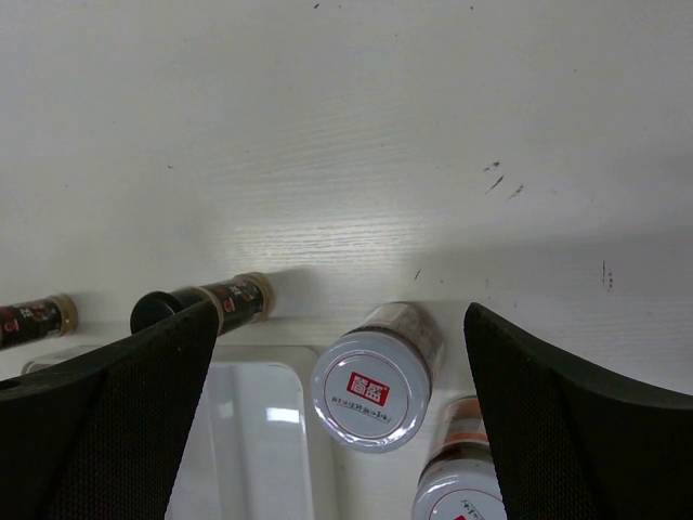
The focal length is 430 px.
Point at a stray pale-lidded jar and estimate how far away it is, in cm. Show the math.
Pixel: (371, 385)
Edges: (342, 337), (422, 417)
Size in pixels = sqrt((422 - 342)^2 + (417 - 337)^2) = 113 px
True size: about 5.6 cm
Depth = focal length * true size / size in pixels = 430 * 5.6 / 113 = 21.3 cm
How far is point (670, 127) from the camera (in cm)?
24.5
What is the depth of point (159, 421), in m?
0.11
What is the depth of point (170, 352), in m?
0.11
